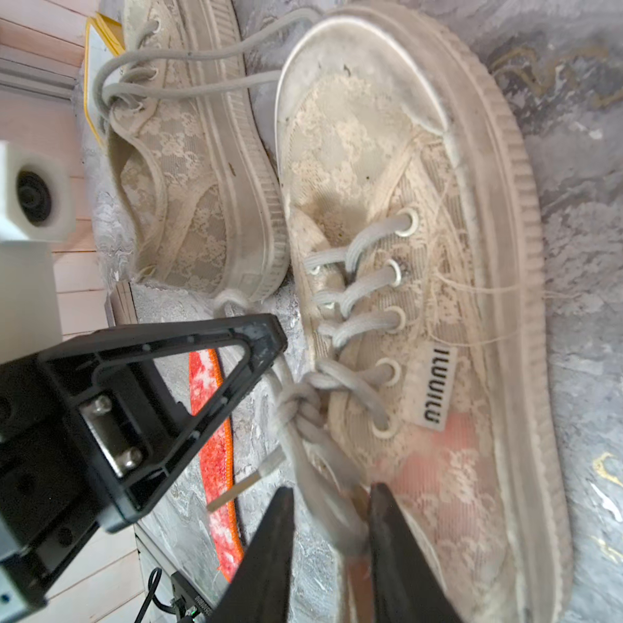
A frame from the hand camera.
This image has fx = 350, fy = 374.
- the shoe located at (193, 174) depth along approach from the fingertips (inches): 5.7
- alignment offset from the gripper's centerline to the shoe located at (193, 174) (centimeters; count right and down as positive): -8.2, -6.2
